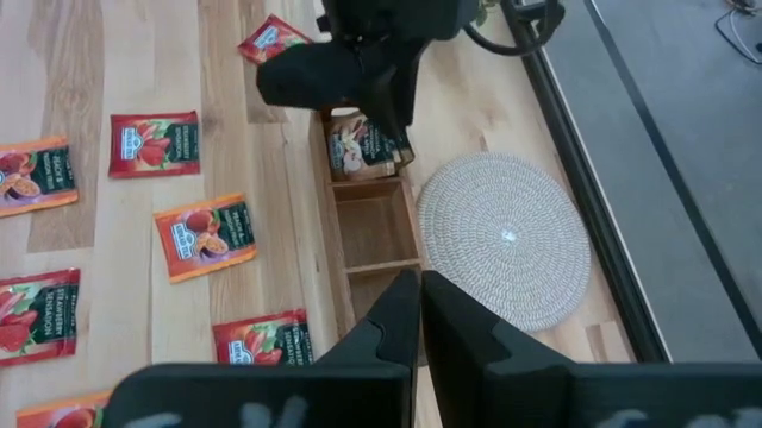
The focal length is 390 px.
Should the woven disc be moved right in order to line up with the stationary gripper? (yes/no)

No

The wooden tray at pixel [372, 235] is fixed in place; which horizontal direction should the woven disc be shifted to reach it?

Left

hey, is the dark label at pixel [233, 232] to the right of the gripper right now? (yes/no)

No

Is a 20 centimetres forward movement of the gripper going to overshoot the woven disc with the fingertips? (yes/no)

No

